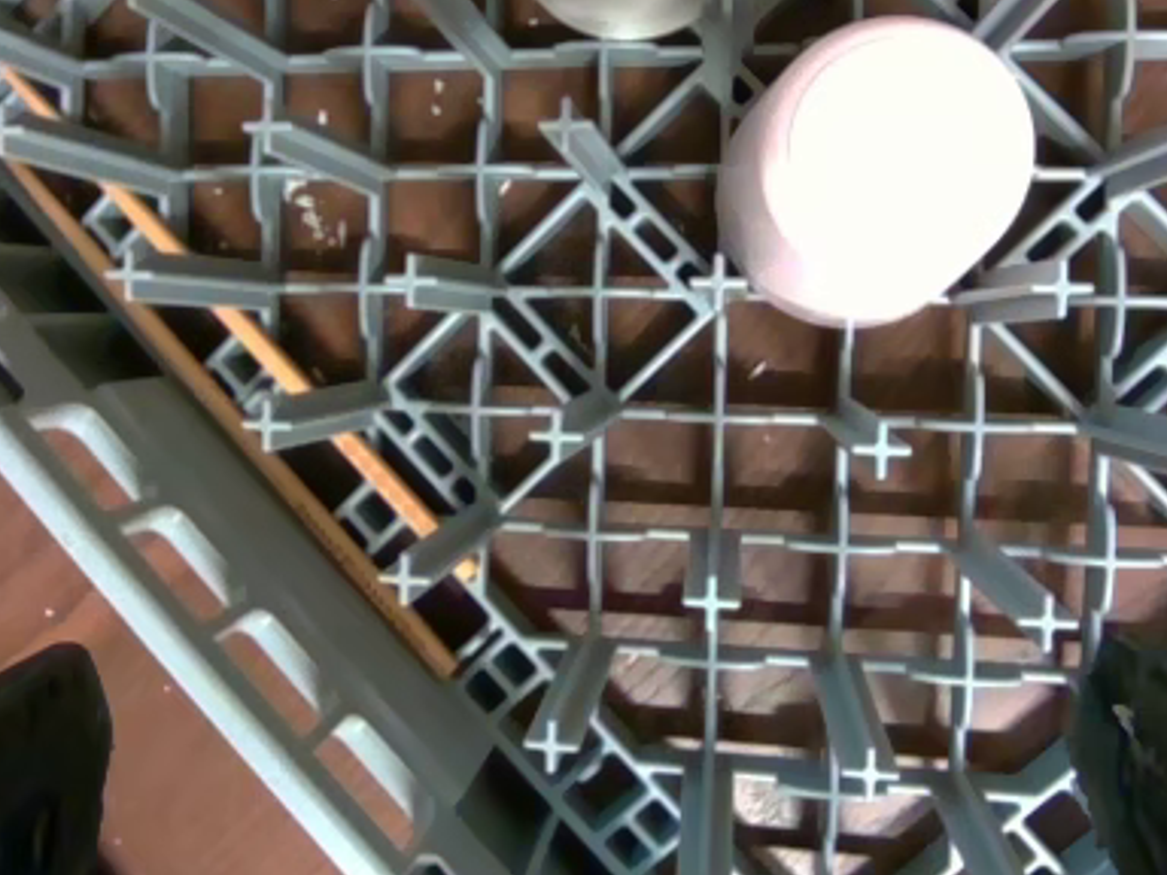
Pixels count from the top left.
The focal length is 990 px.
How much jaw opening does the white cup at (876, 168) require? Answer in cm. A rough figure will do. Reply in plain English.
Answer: I'd estimate 7 cm.
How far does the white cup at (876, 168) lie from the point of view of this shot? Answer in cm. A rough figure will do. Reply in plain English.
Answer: It's about 21 cm away.
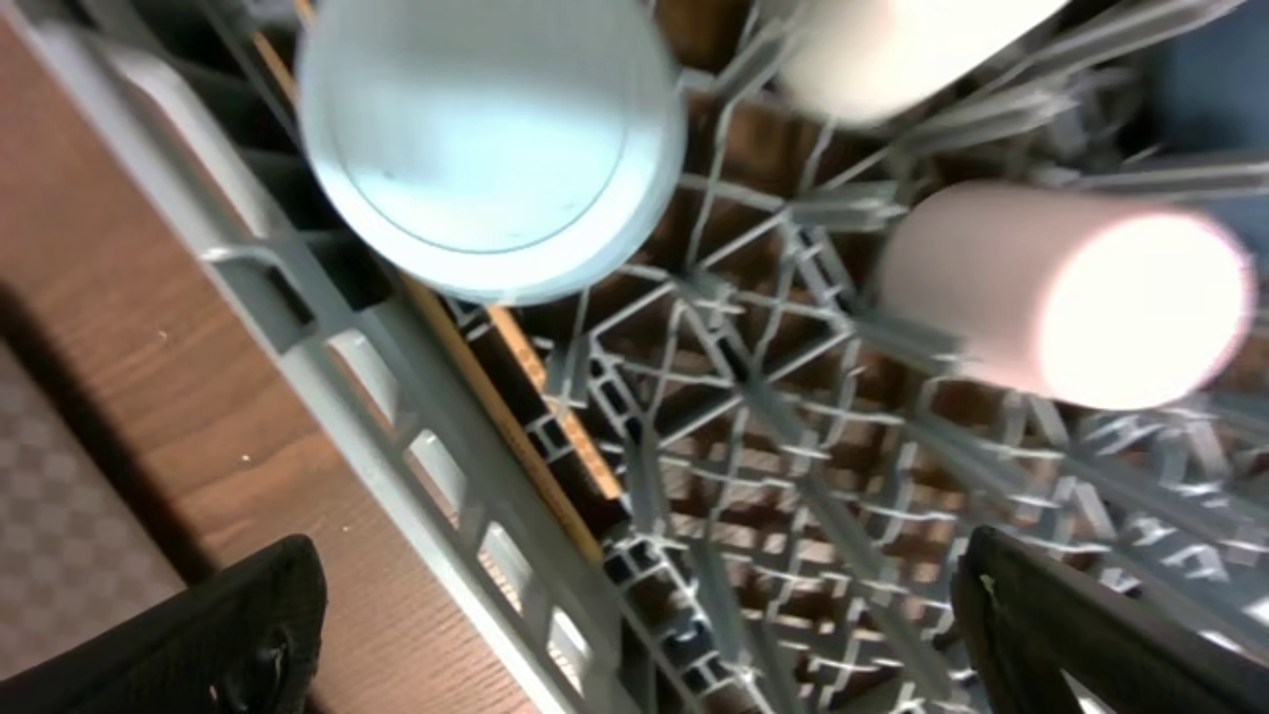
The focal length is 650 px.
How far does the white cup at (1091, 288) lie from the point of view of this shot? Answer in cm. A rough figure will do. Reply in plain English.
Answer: It's about 17 cm away.
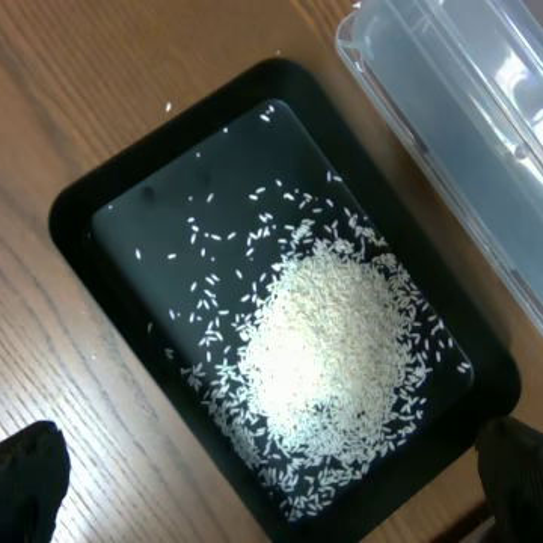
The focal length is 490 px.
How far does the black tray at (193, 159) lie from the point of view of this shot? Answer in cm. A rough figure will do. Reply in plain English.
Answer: It's about 33 cm away.
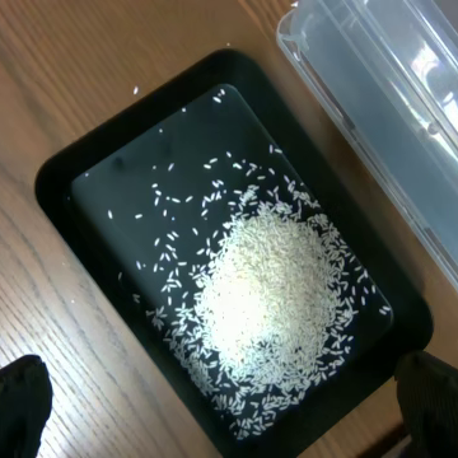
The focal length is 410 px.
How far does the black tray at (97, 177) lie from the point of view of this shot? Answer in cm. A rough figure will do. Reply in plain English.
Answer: It's about 32 cm away.
